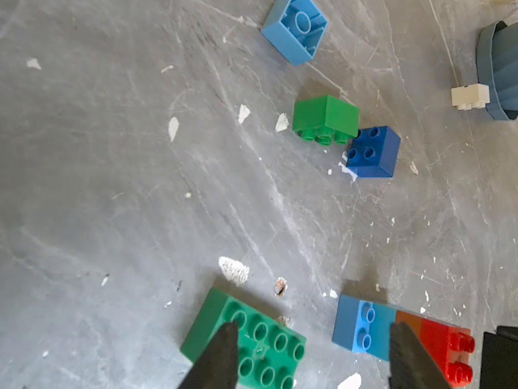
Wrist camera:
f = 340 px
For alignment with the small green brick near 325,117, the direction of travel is right.
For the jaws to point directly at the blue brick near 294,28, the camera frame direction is up.
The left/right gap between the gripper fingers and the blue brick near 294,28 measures 0.9 cm to the left.
